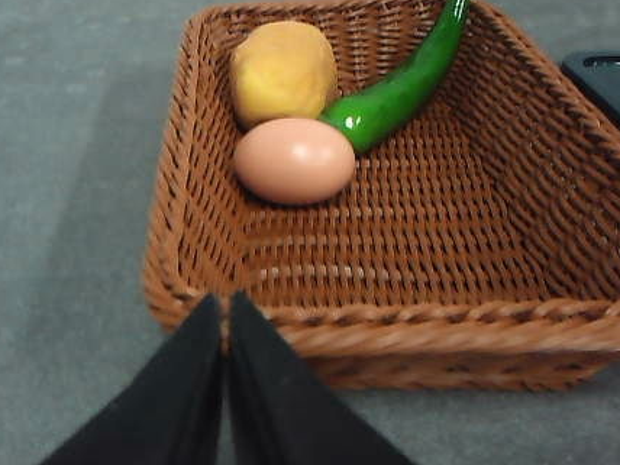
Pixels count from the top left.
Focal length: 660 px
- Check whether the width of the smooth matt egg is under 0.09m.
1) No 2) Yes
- 2
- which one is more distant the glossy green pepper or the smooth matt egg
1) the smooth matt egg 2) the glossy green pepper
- 2
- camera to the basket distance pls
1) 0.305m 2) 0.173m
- 1
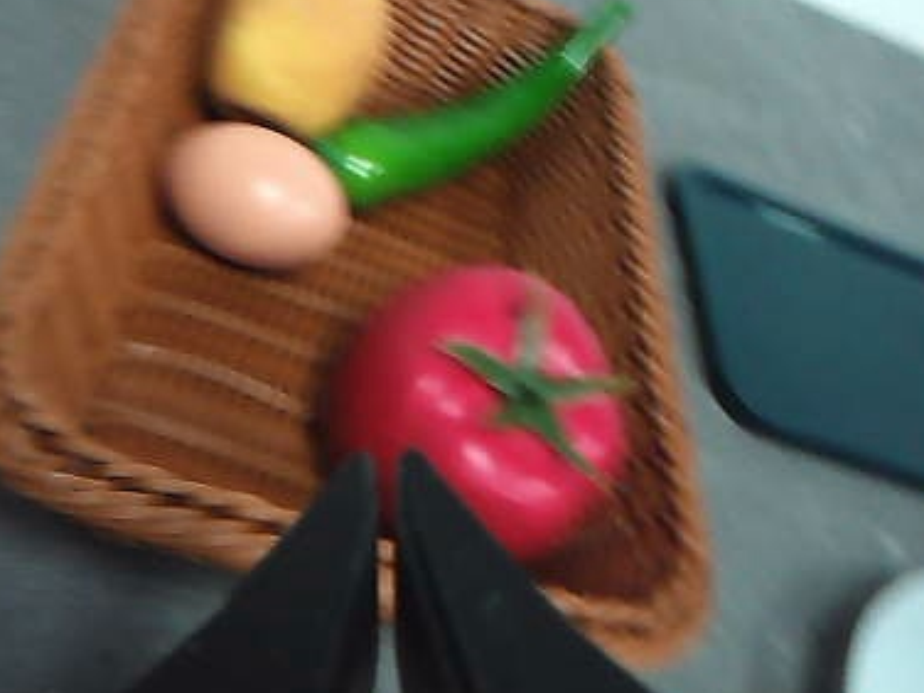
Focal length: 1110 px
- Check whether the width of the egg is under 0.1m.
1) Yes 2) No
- 1
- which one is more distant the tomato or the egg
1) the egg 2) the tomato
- 1
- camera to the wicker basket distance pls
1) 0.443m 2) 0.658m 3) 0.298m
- 3
